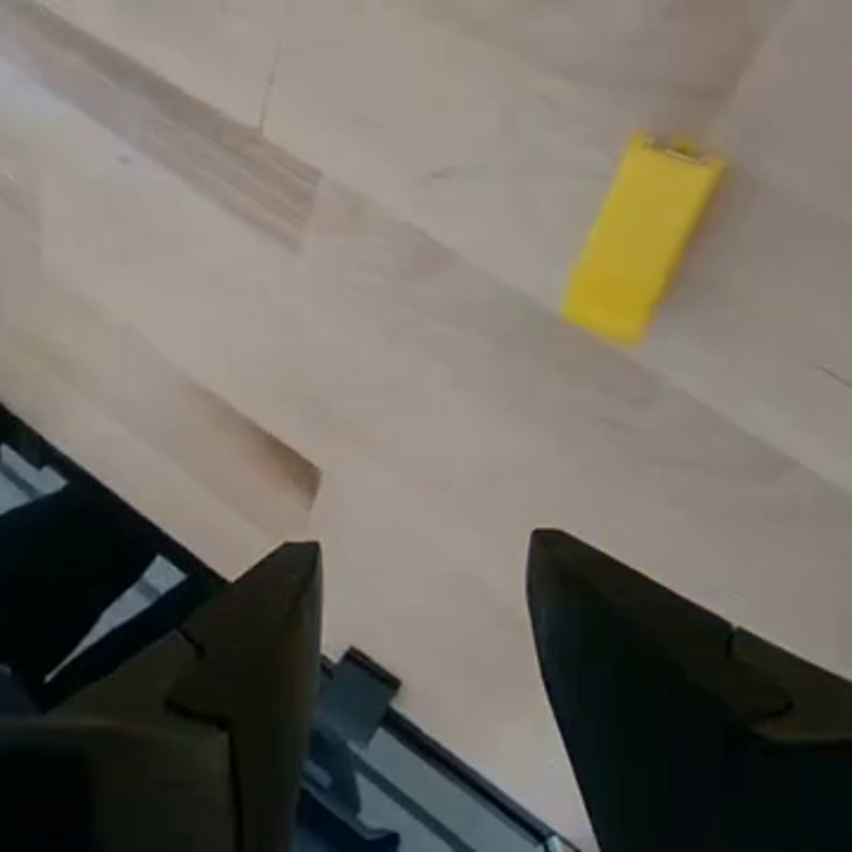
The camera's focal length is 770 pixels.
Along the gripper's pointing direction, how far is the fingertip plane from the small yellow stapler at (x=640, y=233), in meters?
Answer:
0.055 meters.
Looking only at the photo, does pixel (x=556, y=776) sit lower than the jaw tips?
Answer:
Yes.
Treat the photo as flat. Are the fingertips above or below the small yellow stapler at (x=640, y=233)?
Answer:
Below.
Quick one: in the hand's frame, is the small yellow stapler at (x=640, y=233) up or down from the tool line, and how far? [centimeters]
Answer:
Up 4.0 centimeters.
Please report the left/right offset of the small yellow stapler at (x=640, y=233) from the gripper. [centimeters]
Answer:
Right 4.5 centimeters.
